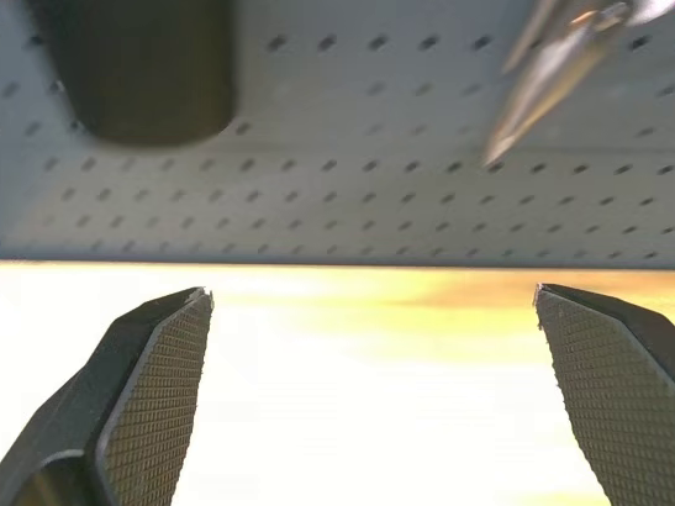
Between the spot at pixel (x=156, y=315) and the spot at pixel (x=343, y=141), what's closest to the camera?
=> spot at pixel (x=156, y=315)
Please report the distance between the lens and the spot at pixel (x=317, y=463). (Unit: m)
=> 0.229
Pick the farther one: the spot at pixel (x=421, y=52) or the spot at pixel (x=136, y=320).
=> spot at pixel (x=421, y=52)
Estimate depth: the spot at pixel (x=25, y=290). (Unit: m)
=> 0.296
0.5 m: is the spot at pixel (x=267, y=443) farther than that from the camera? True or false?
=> false
